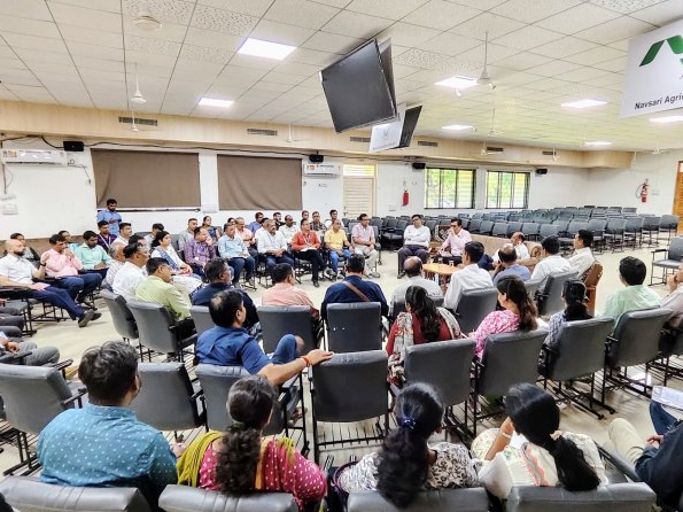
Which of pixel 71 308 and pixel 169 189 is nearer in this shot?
pixel 71 308

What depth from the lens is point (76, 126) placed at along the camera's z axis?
24.0 feet

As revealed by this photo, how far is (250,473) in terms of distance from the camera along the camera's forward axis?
3.79 feet

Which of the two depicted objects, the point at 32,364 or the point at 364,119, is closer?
the point at 32,364

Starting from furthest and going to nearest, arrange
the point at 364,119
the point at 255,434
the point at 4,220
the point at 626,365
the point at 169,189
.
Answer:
the point at 169,189 > the point at 4,220 > the point at 364,119 > the point at 626,365 > the point at 255,434

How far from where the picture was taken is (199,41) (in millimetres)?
4211

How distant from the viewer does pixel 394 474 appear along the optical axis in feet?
3.76

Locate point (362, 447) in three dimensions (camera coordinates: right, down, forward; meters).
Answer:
(0.14, 1.26, 2.54)

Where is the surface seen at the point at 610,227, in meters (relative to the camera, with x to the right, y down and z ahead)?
(7.47, -0.78, 10.59)

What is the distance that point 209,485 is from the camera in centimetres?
125

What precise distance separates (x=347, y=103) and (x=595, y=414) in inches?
149

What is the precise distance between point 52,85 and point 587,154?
17398 mm

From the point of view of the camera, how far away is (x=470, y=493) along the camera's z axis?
3.84ft

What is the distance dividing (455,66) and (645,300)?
359 cm

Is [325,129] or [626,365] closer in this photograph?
[626,365]

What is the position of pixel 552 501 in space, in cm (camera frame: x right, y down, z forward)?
(62, 72, 112)

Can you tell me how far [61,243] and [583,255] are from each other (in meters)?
6.84

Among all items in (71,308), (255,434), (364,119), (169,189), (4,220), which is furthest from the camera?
(169,189)

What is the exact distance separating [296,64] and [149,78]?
2217mm

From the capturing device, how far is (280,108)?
7.64m

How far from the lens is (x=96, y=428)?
1.32 metres

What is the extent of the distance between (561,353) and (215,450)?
7.69 ft

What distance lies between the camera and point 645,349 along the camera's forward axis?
2873 mm
